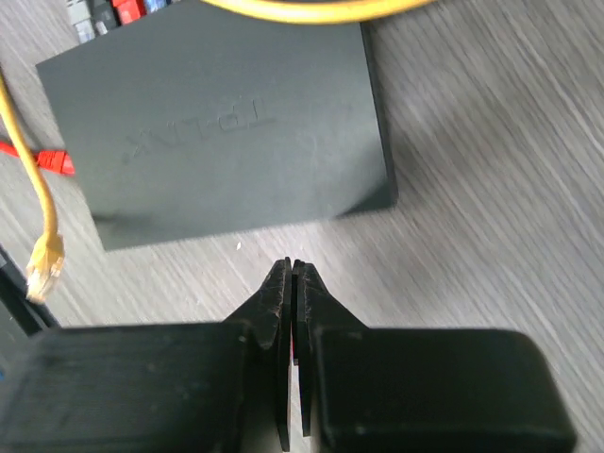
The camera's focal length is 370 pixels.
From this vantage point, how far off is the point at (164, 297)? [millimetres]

The depth is 231 mm.

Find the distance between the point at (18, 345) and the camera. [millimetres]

About 296 mm.

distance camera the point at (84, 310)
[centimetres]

25.9 cm from the camera.

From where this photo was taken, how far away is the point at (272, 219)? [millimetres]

The point at (272, 219) sits about 162 mm away.

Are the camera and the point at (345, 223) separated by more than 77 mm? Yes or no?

Yes

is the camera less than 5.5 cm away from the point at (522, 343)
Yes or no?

Yes

